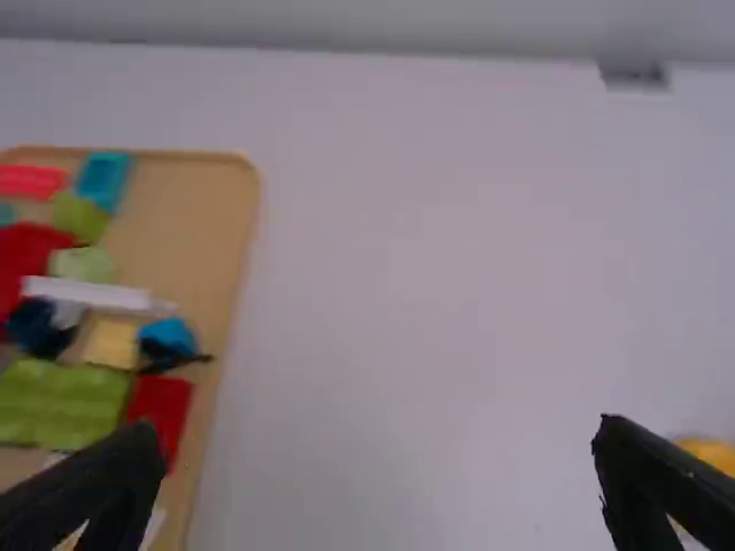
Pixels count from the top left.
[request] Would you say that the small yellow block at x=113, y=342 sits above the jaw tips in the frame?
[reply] Yep.
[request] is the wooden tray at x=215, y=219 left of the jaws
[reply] Yep
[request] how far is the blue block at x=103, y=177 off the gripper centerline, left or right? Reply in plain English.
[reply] 9.5 inches to the left, more or less.
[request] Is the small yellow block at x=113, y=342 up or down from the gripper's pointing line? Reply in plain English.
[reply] To aim directly at the small yellow block at x=113, y=342, the end effector must shift, in its own frame, down.
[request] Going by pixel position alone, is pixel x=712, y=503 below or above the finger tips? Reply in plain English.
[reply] In the frame, pixel x=712, y=503 is below the finger tips.
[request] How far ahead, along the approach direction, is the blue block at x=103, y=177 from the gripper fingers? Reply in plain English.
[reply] The blue block at x=103, y=177 is 12.7 inches ahead.
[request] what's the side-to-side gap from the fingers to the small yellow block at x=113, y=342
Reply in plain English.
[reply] It's 7.8 inches to the left.
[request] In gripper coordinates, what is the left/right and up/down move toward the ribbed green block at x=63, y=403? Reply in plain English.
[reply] It's 8.7 inches to the left and 5.6 inches down.
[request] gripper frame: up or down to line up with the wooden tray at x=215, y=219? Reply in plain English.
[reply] In the tool frame, pointing straight at the wooden tray at x=215, y=219 requires the gripper to move down.
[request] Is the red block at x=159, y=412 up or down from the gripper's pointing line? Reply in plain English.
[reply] For pointing at the red block at x=159, y=412, the required vertical shift in the gripper frame is down.
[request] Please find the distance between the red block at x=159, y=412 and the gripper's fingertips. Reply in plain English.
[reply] 10.6 inches from the fingertips.
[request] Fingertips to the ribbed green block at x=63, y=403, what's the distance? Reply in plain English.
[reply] I'd put it at 12.4 inches.
